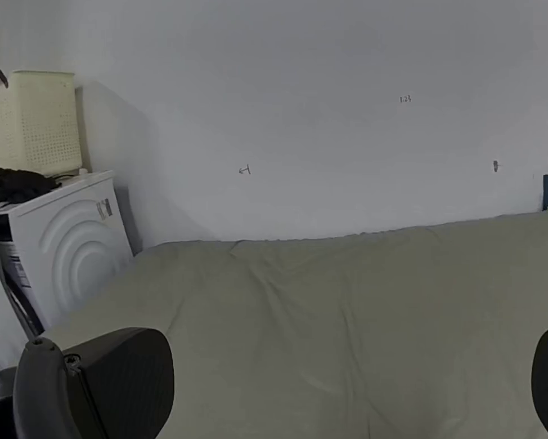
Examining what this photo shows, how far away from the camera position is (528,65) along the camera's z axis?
0.822 metres

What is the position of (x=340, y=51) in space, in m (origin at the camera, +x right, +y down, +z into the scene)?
(0.218, -0.600, 1.014)

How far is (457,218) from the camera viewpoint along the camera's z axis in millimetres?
1093

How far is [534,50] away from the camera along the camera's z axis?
791mm

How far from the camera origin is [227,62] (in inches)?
44.88

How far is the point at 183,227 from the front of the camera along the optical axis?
56.68 inches

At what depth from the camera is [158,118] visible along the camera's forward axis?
4.266 ft

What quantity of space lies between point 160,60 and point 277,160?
0.672 metres

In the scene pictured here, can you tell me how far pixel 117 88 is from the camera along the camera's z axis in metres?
1.314

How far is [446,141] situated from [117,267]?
56.27 inches

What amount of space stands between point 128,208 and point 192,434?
49.20 inches

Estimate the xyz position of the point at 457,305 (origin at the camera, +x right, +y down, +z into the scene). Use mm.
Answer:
(393, 205, 613)

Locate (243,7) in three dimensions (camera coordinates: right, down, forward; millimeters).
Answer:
(-159, -795, 1050)

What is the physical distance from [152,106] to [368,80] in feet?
2.991

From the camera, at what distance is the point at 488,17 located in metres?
0.809

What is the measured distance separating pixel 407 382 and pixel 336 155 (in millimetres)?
851

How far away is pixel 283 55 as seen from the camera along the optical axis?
107.4 centimetres

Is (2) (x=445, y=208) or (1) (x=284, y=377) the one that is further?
(2) (x=445, y=208)

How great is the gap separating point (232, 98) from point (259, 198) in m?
0.405

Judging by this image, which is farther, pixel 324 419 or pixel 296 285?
pixel 296 285

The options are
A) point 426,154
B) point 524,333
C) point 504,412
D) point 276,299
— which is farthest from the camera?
point 426,154

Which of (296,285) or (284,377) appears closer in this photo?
(284,377)

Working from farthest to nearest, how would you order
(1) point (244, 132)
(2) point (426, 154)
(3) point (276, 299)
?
1. (1) point (244, 132)
2. (2) point (426, 154)
3. (3) point (276, 299)
